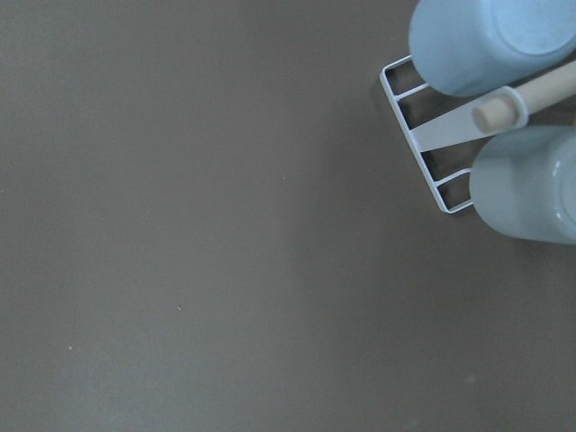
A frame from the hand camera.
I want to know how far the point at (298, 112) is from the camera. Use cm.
35.9 centimeters
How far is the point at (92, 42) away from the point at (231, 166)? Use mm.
161 millimeters
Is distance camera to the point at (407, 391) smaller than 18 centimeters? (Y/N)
N
